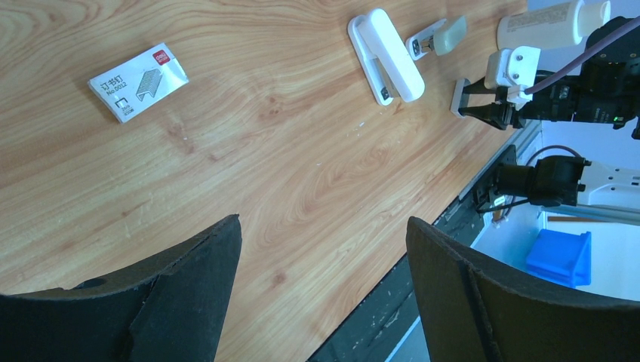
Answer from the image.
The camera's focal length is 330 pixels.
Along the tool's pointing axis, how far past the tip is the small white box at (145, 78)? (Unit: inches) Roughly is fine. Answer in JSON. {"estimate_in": 4}
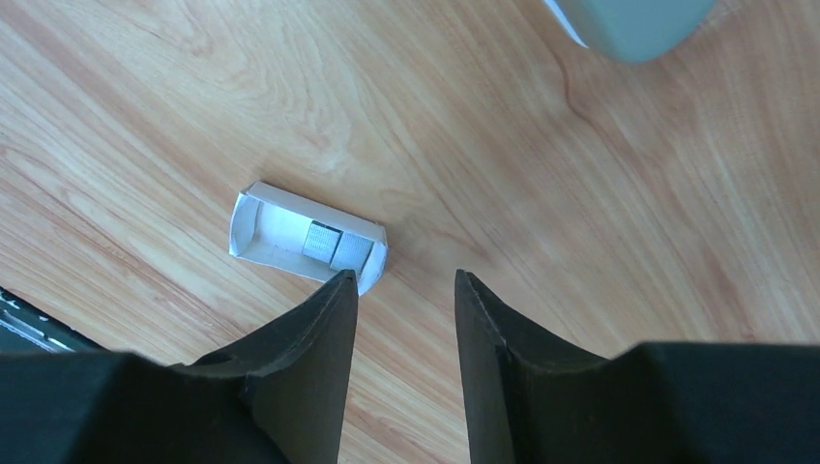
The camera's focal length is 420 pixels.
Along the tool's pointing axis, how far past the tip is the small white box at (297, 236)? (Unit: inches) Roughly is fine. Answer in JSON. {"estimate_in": 1}
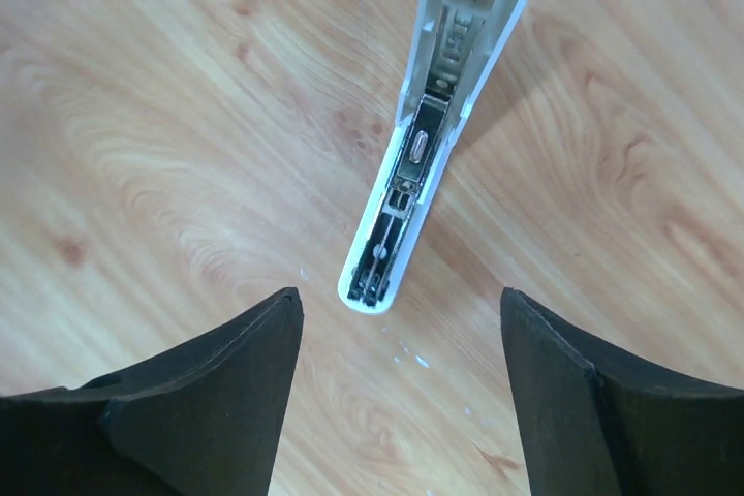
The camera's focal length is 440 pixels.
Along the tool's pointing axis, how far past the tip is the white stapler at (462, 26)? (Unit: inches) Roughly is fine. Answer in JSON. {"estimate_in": 2}
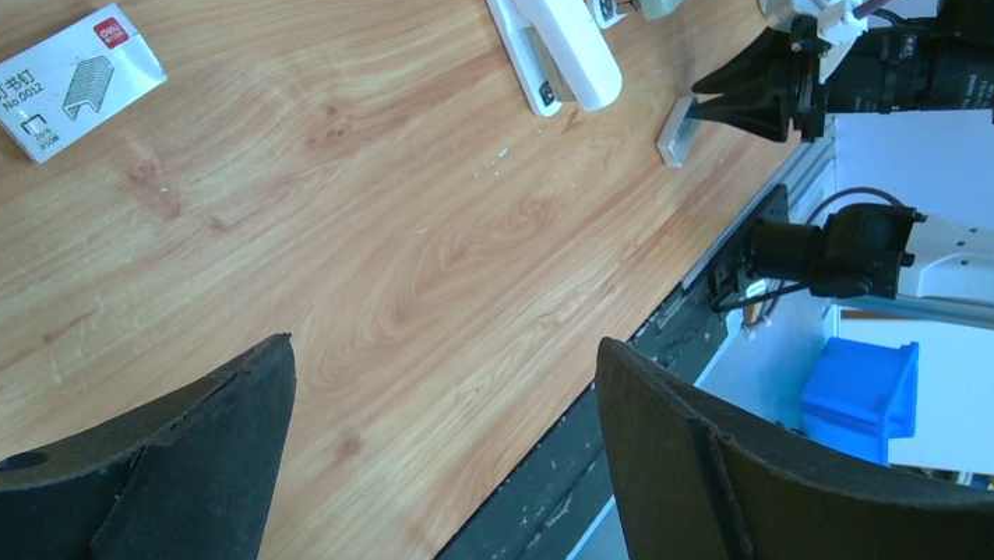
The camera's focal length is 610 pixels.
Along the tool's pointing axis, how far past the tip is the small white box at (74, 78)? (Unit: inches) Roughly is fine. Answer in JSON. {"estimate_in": 4}
